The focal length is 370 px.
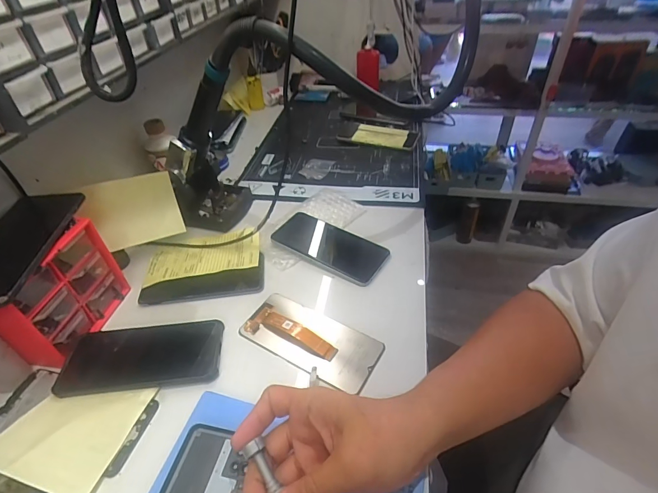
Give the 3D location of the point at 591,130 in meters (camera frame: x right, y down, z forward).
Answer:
(1.422, -0.630, 2.021)

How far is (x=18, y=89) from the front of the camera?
32.3 cm

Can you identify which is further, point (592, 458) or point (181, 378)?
point (181, 378)

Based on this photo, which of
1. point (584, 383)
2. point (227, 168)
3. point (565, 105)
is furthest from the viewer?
point (565, 105)

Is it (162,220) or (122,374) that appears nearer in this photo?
(122,374)

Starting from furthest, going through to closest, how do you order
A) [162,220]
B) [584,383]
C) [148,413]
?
[162,220] → [148,413] → [584,383]

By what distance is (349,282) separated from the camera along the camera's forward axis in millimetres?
489

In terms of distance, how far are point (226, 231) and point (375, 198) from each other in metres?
0.249

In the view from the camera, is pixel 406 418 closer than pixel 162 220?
Yes

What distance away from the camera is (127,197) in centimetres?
50.7

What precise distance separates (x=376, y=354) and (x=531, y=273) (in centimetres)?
129.7

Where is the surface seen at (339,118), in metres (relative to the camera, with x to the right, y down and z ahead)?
(0.026, -0.301, 0.878)

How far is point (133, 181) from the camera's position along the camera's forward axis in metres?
0.503

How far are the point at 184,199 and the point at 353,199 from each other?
266 millimetres

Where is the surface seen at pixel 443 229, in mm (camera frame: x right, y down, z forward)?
(491, -73, 1599)

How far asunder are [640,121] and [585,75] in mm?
321

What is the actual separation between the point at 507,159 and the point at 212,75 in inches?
50.04

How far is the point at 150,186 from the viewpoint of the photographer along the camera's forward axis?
0.515m

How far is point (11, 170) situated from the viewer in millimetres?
434

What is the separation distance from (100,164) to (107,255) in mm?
238

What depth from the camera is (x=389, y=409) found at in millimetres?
275

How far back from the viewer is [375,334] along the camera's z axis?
1.396 ft

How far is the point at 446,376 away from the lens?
31.5 centimetres
